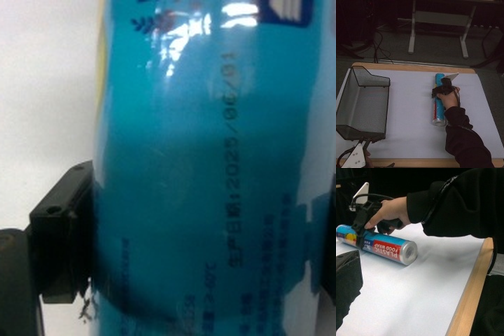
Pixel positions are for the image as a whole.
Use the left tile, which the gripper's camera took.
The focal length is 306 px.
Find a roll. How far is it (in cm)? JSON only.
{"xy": [212, 140], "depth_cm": 5.6}
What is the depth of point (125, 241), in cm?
6.4
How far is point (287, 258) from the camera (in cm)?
6.4
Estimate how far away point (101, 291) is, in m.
0.071
